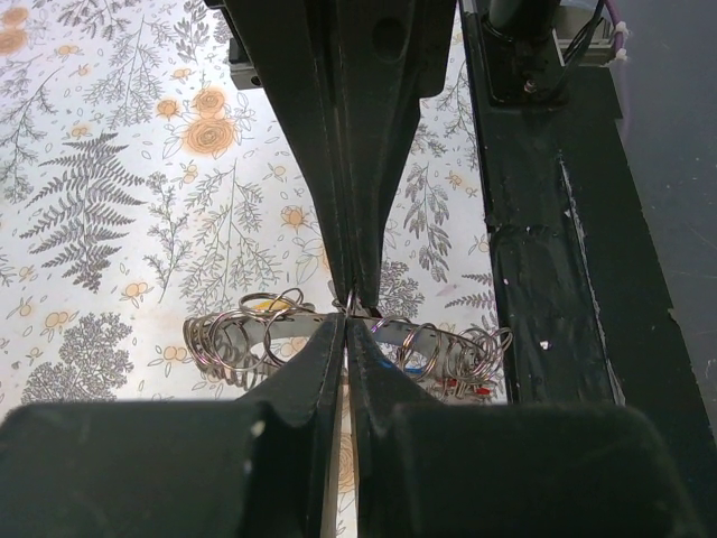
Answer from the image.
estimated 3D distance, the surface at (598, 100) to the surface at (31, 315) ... 50.4 centimetres
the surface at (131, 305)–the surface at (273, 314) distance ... 21.6 centimetres
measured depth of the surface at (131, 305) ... 32.3 centimetres
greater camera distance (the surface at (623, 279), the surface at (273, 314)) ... the surface at (623, 279)
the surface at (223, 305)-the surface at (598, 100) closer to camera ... the surface at (223, 305)
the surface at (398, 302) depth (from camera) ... 31.9 centimetres
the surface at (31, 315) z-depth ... 32.2 centimetres
